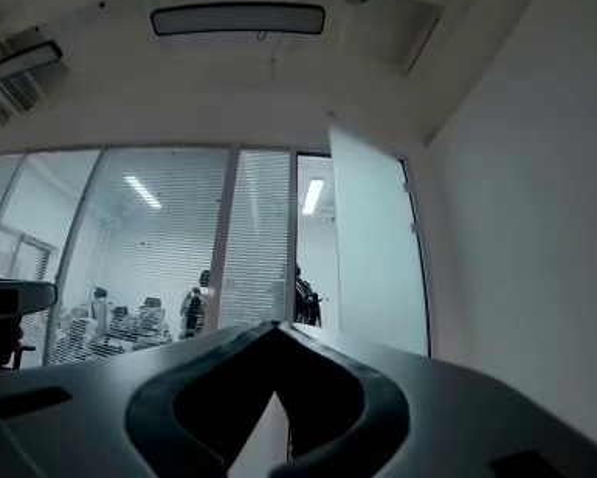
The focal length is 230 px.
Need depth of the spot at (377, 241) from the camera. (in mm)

Relative to the camera, the spot at (377, 241) sits at a depth of 1266 mm.

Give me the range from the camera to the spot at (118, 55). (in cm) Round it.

The spot at (118, 55) appears at a camera distance of 177 cm.

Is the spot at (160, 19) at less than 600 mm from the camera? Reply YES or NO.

NO

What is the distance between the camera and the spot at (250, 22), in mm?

The spot at (250, 22) is at a depth of 1080 mm.

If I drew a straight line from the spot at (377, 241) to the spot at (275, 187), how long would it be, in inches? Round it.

Between the spot at (377, 241) and the spot at (275, 187), the distance is 30 in.

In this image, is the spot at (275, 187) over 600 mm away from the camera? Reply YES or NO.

YES

